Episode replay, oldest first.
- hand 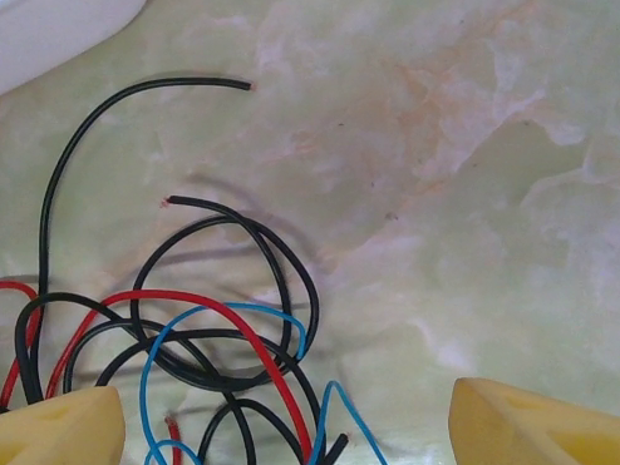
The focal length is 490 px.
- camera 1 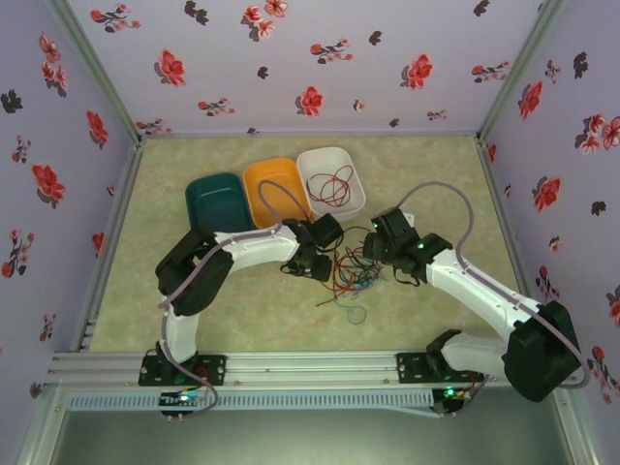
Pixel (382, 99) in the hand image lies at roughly 7.7 in from the camera.
